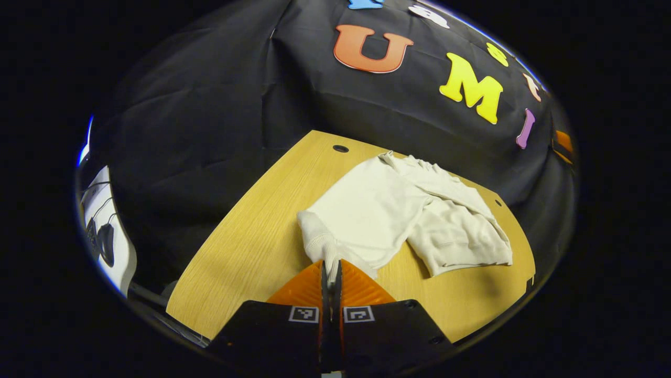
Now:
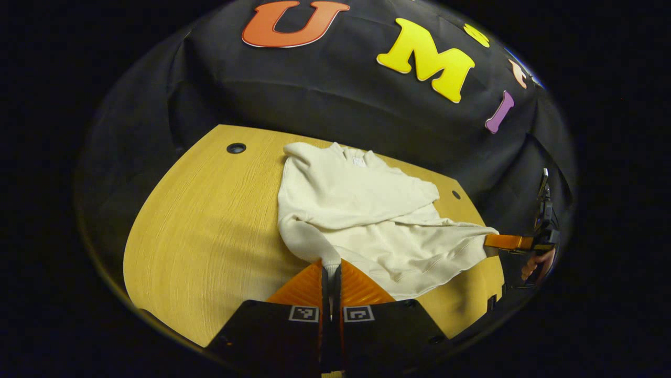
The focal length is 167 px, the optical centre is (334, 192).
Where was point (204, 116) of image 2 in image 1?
[293, 120]
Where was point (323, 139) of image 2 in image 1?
[403, 154]
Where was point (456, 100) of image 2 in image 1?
[494, 121]
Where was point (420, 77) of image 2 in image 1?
[468, 104]
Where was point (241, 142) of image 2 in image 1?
[342, 145]
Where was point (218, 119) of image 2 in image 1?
[310, 126]
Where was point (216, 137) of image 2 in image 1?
[317, 138]
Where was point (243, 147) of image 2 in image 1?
[345, 148]
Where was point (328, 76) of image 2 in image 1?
[408, 102]
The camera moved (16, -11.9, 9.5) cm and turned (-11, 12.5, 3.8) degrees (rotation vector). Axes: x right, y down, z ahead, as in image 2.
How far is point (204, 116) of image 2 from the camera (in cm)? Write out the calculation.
Match in image 1: (293, 120)
Lens distortion: too large to triangulate
Estimated depth ≈ 40.6 cm
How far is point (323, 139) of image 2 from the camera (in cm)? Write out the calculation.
Match in image 1: (403, 154)
Lens distortion: too large to triangulate
Estimated depth ≈ 54.4 cm
